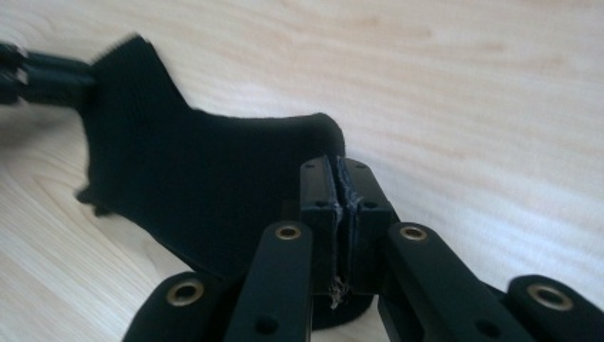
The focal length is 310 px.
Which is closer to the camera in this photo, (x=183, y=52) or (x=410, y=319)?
(x=410, y=319)

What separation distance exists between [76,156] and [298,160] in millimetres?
164

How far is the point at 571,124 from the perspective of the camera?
0.183 metres

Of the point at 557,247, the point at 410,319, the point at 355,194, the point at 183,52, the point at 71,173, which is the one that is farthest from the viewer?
the point at 183,52

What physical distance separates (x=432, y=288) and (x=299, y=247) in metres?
0.027

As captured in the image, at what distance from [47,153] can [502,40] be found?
341mm

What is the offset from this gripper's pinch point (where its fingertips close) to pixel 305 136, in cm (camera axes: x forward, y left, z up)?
(8.6, 0.6, 2.9)

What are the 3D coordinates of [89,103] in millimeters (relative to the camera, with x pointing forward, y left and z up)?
(237, 164, 52)

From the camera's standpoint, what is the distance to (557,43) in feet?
0.694

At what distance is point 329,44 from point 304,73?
0.034m

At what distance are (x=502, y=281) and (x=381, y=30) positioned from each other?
19.0cm

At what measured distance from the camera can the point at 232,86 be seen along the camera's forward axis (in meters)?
0.234

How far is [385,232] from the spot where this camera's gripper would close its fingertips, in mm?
38

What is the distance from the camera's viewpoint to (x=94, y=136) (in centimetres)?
22.7

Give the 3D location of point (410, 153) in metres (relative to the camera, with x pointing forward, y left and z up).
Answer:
(0.189, -0.067, 0.011)

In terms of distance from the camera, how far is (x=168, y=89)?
235mm

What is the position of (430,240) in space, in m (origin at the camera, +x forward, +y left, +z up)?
(0.070, -0.029, -0.016)

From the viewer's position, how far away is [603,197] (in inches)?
6.37

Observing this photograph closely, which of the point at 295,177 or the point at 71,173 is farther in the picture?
the point at 71,173

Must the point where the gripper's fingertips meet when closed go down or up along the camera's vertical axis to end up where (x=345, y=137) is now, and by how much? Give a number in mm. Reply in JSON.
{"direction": "up", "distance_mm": 28}

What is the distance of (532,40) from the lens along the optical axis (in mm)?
216

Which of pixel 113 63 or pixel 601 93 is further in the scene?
pixel 113 63

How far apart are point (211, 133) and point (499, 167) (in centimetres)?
18.0

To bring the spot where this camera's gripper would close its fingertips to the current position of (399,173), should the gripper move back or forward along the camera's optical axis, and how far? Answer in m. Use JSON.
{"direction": "forward", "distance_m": 0.071}

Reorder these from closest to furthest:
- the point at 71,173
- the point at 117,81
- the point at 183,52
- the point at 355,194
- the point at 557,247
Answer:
the point at 355,194 → the point at 557,247 → the point at 71,173 → the point at 117,81 → the point at 183,52

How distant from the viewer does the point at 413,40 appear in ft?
0.756

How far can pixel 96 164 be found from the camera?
0.214 metres
